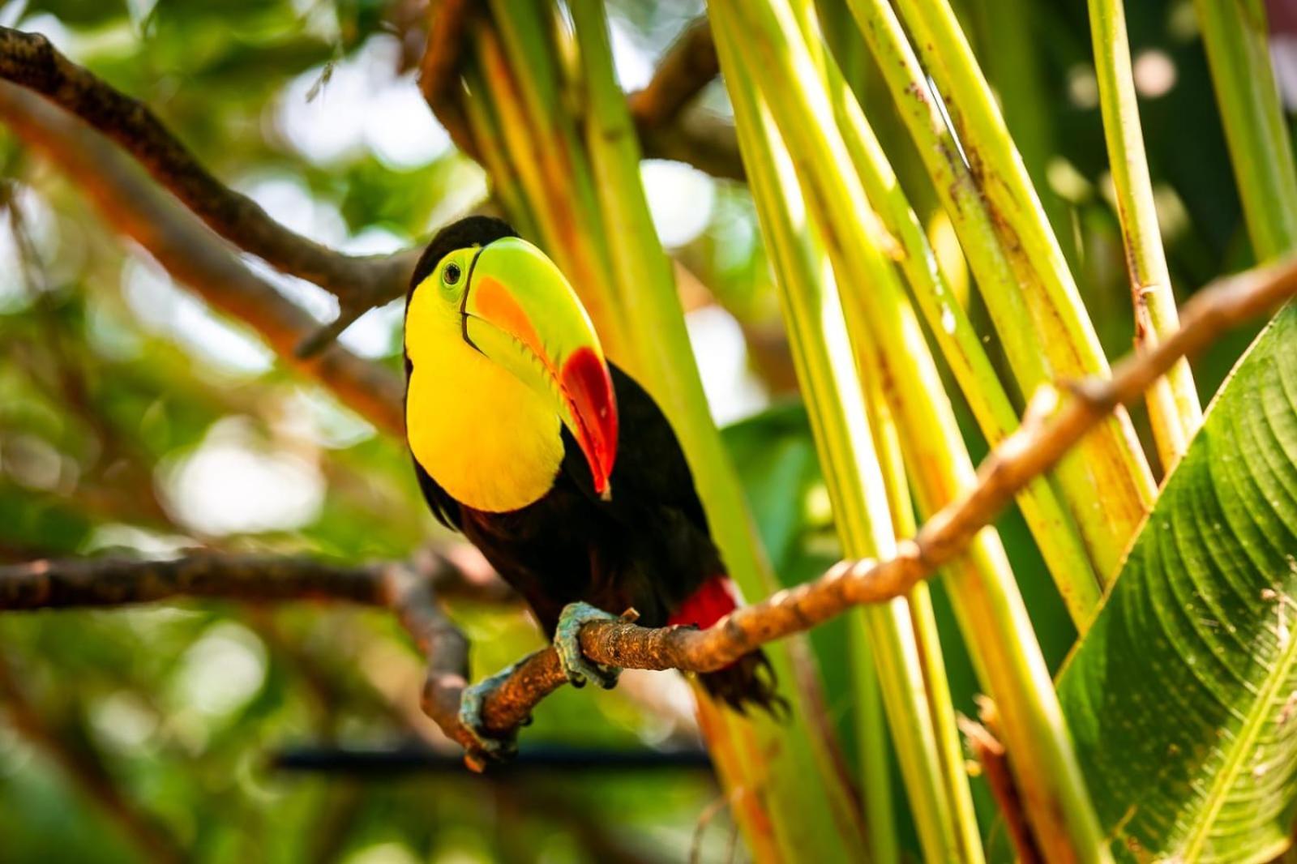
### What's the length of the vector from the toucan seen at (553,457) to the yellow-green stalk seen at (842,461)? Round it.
0.2 m

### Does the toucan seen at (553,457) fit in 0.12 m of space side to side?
no

